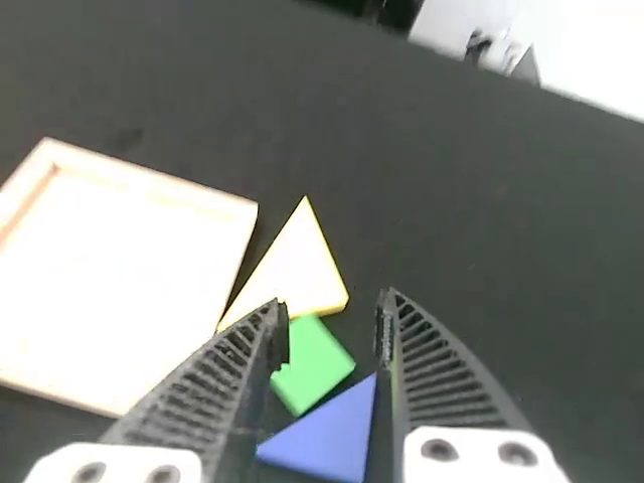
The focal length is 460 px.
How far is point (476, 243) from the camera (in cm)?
29.0
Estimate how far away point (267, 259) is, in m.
0.246
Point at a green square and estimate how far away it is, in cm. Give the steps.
Location: (313, 363)
Edge pixels: (272, 389), (333, 336)
Apparent span = sqrt((333 - 272)^2 + (389 - 336)^2) = 81 px
Real span ≈ 3.9 cm
Depth = focal length * real span / apparent span = 460 * 3.9 / 81 = 22.1 cm
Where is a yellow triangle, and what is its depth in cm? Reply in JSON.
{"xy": [291, 267], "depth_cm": 24.7}
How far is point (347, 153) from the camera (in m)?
0.308
